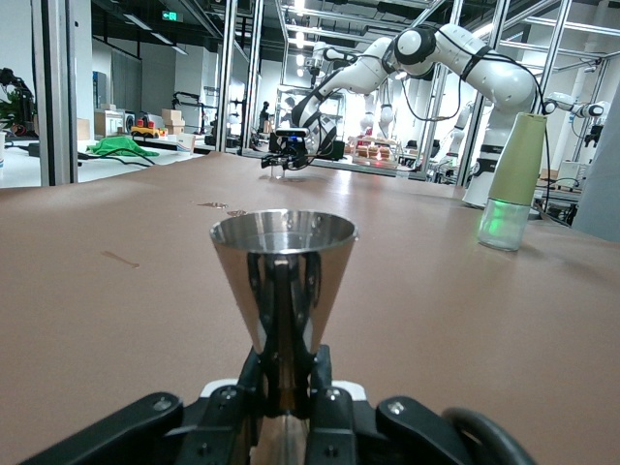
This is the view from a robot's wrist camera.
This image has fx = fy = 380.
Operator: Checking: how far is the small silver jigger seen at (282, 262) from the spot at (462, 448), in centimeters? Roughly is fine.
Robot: 7
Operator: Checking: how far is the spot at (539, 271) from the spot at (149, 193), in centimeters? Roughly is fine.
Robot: 69
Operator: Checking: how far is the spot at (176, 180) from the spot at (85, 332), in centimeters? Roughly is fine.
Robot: 69
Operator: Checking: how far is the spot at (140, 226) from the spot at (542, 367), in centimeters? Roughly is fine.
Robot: 48
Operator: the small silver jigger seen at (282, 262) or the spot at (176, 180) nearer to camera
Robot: small silver jigger seen at (282, 262)
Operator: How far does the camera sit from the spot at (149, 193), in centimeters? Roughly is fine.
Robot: 72
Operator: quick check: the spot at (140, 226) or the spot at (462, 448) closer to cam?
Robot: spot at (462, 448)
